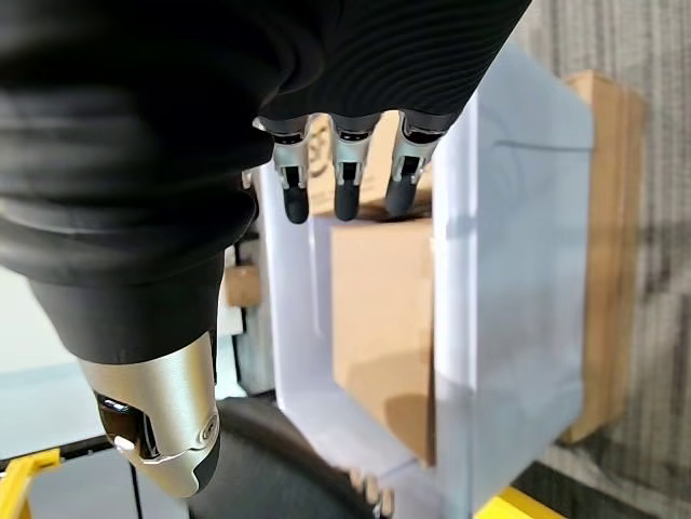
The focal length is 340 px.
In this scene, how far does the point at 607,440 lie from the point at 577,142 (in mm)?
498

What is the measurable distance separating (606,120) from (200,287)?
1.784 feet

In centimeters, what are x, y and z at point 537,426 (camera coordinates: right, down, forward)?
(23.1, 16.7, 37.9)

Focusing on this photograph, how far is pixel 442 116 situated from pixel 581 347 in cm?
46.3

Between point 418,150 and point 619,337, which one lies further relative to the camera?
point 619,337

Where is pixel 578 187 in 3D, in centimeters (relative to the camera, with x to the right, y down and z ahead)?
(28.2, -10.0, 38.5)

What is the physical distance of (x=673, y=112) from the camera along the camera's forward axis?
0.463 metres

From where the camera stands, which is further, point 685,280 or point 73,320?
point 685,280

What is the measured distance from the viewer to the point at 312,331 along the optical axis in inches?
23.91

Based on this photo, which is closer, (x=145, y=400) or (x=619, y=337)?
(x=145, y=400)

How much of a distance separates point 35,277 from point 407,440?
430 millimetres

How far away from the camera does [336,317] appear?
552 mm

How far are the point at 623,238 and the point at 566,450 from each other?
397 mm

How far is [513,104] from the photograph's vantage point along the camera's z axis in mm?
292

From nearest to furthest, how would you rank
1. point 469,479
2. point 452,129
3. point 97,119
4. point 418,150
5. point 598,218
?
point 97,119
point 418,150
point 452,129
point 469,479
point 598,218

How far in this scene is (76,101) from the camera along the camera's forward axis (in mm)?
42

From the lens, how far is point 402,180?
15.2 centimetres

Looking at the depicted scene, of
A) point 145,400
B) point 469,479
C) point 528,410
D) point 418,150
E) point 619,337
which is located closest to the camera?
point 145,400

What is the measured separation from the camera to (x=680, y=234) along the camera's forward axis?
0.470 metres

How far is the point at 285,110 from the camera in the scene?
9.3 centimetres

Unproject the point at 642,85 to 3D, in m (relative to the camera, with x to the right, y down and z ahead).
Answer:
(0.456, -0.276, 0.487)

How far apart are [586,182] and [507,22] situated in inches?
16.83

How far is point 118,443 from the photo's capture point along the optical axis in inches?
3.17
